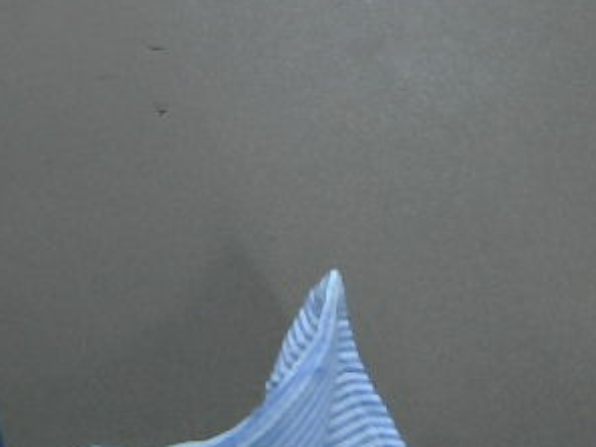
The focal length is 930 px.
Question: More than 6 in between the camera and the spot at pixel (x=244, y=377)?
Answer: yep

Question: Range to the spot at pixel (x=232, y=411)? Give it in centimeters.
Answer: The spot at pixel (x=232, y=411) has a depth from the camera of 25.4 cm.

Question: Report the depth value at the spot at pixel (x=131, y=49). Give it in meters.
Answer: The estimated depth of the spot at pixel (x=131, y=49) from the camera is 0.281 m.

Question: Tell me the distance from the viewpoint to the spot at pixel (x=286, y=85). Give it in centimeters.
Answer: Seen from the camera, the spot at pixel (x=286, y=85) lies at a depth of 27.7 cm.

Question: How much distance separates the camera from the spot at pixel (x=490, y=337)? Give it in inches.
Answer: Relative to the camera, the spot at pixel (x=490, y=337) sits at a depth of 10.2 in.

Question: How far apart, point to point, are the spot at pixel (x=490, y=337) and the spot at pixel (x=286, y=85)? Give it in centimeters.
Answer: The spot at pixel (x=490, y=337) and the spot at pixel (x=286, y=85) are 9.1 cm apart.

